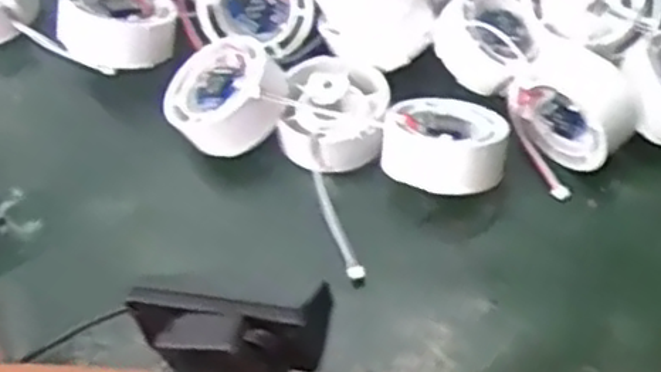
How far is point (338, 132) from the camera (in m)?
0.408
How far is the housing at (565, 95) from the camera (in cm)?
41.0
